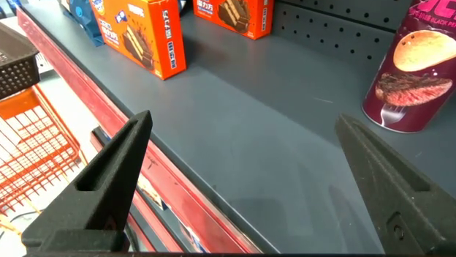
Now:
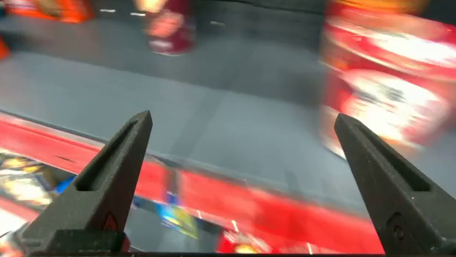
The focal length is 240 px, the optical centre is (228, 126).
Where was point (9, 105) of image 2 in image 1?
[194, 137]
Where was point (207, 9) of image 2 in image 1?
hidden
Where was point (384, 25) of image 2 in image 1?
out of view
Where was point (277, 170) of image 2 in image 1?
out of view
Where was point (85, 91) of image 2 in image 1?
[273, 144]
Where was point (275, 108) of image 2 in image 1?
out of view
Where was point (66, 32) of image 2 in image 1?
[240, 48]
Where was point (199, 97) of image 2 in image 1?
hidden
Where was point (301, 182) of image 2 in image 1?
out of view
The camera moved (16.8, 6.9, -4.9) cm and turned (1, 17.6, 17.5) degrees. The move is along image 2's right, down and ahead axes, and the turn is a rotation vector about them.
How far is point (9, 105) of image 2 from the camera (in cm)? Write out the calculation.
Same point in image 1: (194, 137)
Lens distortion: small
With the camera's turn undone = (194, 137) rotated by (-1, -17.6, -17.5) degrees = (120, 165)
Parallax in x = 120 − 9 = 111 px
Pixels from centre = 120 − 228 = -108 px
Depth = (focal length × move right − pixels from centre × move ahead) / parallax = (240 × 16.8 − (-108) × (-4.9)) / 111 = (4032 − 529.2) / 111 = 3502.8 / 111 = 31.6 cm
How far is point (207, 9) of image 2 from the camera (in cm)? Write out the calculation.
Same point in image 1: hidden, so can't triangulate
Depth by eye ≈ 44.0 cm
